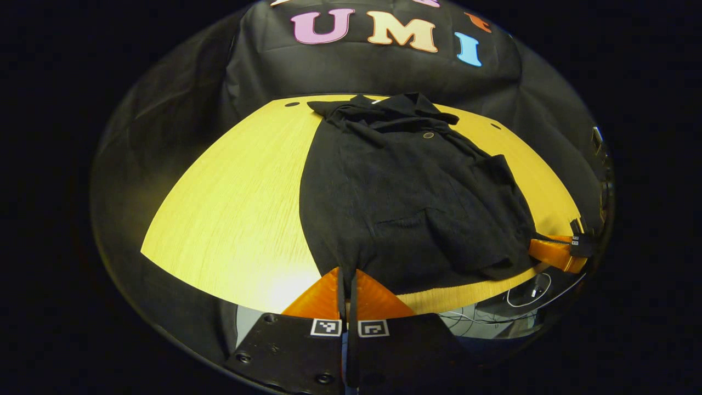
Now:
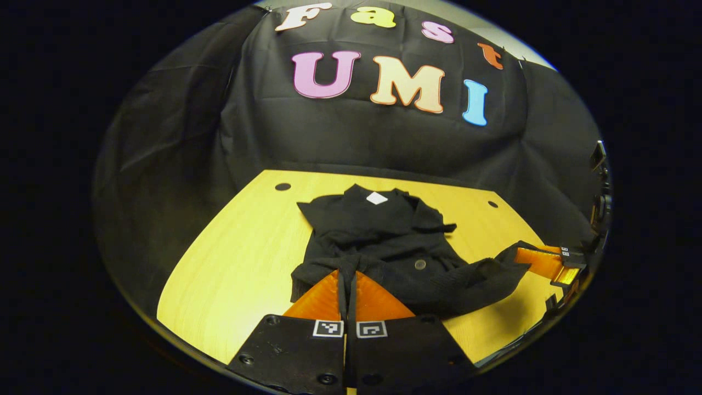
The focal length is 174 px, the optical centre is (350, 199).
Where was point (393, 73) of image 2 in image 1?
[386, 22]
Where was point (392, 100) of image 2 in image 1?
[389, 41]
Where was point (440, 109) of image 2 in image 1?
[434, 50]
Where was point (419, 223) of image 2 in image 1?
[421, 109]
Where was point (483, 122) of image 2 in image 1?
[479, 63]
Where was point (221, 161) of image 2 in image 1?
[230, 107]
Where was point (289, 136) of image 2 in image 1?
[294, 75]
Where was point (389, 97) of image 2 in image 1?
[385, 39]
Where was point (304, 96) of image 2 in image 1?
[305, 44]
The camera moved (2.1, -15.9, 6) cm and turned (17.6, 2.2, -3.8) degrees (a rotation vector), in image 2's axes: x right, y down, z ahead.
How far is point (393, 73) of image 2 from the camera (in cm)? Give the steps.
In image 1: (386, 22)
Lens distortion: too large to triangulate
Depth by eye ≈ 55.7 cm
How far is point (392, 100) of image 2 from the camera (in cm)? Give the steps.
In image 1: (389, 41)
Lens distortion: too large to triangulate
Depth by eye ≈ 63.4 cm
